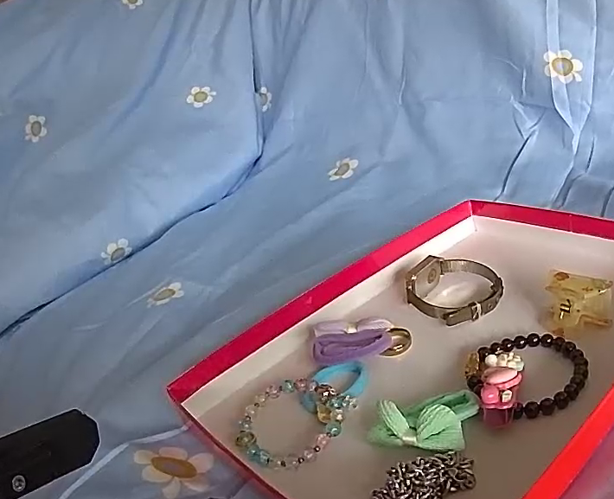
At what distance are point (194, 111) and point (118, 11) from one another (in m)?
0.283

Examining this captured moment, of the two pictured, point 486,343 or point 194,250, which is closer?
point 486,343

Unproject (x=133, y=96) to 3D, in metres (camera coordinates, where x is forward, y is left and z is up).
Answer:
(0.887, 0.318, 0.274)

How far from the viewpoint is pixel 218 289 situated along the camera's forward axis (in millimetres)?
529

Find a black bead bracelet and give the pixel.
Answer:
(530,378)

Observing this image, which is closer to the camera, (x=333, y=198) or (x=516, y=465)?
(x=516, y=465)

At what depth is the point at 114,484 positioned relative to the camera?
24.8 centimetres

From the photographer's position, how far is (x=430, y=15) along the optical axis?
673 millimetres

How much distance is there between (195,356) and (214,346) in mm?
16

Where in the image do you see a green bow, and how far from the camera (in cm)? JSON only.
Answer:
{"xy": [422, 425], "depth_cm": 22.1}

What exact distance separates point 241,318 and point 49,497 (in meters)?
0.186

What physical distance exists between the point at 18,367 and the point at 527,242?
1.813ft

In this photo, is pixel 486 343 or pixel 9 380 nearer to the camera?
pixel 486 343

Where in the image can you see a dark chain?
(422, 488)

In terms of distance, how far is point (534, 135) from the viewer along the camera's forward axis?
1.853 ft

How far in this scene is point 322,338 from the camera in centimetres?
32.2

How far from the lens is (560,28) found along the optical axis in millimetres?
549

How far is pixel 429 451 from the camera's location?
222 mm

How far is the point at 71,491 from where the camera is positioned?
256 millimetres

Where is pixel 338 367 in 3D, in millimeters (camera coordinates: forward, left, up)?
(304, -18, -68)
